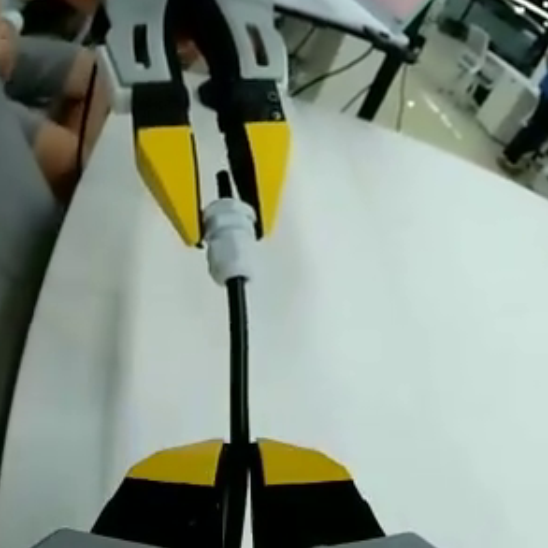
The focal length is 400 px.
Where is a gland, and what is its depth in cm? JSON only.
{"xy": [227, 232], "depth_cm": 15.3}
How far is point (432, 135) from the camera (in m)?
2.69
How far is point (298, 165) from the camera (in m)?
0.43
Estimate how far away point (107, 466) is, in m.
0.19
